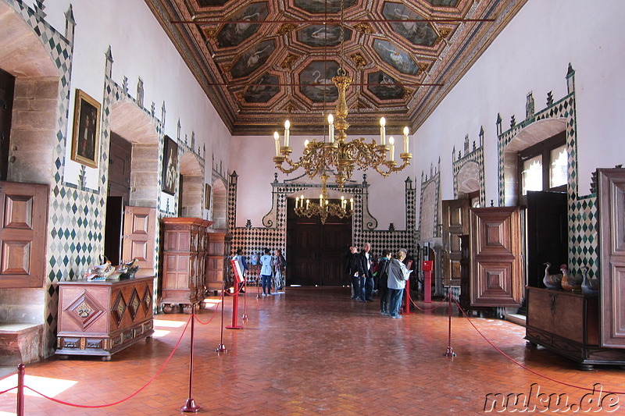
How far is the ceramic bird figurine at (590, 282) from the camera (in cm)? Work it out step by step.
Edges: (587, 266), (587, 294)
Physical size ≈ 33.7 cm
Size in the image = 294 − 266 = 28 px
Focal length ≈ 470 px
Distance = focal length × physical size / size in the image = 470 × 33.7 / 28 = 565.7 cm
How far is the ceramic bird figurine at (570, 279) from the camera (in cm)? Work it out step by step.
Edges: (565, 264), (565, 290)
Physical size ≈ 34.3 cm
Size in the image = 290 − 264 = 26 px
Distance = focal length × physical size / size in the image = 470 × 34.3 / 26 = 620.0 cm
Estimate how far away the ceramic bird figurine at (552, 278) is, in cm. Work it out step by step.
Edges: (548, 261), (548, 288)
Physical size ≈ 37.3 cm
Size in the image = 288 − 261 = 27 px
Distance = focal length × physical size / size in the image = 470 × 37.3 / 27 = 649.3 cm
